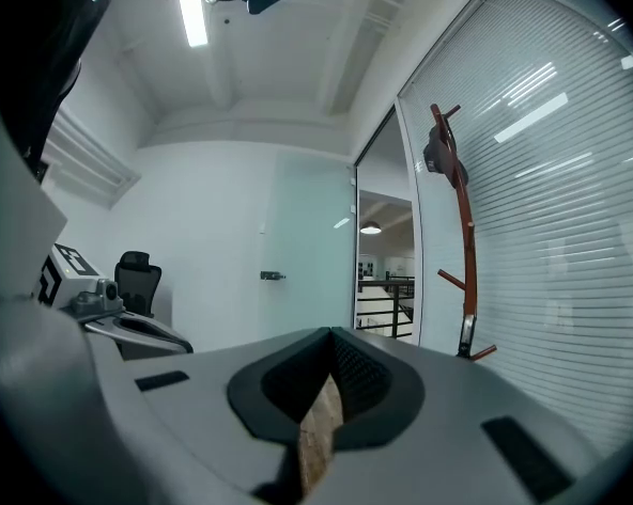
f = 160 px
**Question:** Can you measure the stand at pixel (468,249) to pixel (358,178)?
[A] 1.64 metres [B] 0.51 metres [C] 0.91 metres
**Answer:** [A] 1.64 metres

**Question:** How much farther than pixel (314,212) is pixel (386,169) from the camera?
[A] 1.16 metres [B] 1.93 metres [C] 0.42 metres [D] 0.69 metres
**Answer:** [C] 0.42 metres

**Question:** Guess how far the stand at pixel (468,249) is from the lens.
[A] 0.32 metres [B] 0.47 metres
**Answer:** [A] 0.32 metres

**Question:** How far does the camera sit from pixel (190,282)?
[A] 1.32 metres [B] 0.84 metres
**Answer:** [A] 1.32 metres

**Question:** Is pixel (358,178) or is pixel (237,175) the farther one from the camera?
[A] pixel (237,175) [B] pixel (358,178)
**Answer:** [B] pixel (358,178)

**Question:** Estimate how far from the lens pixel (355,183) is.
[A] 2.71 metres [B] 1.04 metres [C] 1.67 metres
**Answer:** [C] 1.67 metres

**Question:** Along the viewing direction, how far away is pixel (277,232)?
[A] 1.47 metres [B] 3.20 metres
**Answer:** [A] 1.47 metres

